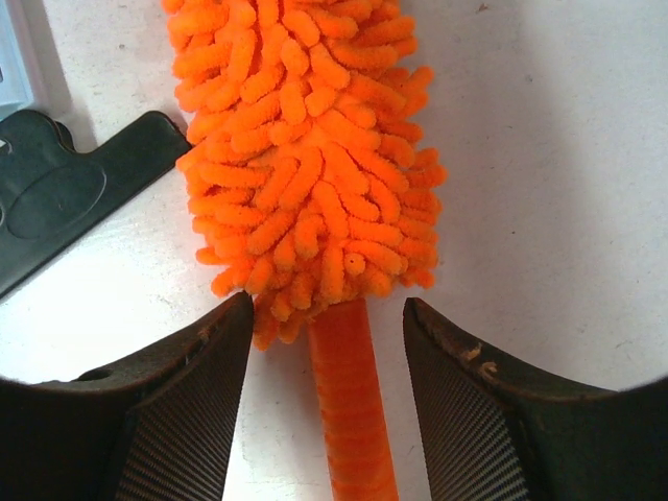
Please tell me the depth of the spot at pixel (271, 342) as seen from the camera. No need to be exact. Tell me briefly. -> Its depth is about 169 mm.
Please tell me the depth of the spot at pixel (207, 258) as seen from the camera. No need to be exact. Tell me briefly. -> Its depth is about 155 mm.
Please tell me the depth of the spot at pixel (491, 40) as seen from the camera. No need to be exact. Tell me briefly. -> Its depth is about 192 mm.
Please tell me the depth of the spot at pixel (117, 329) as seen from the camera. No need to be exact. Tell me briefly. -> Its depth is about 160 mm.
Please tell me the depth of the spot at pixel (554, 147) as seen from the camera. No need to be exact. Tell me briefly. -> Its depth is about 195 mm.
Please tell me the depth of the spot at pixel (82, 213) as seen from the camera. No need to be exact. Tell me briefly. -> Its depth is about 153 mm.
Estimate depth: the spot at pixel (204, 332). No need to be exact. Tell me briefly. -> Depth: 103 mm.
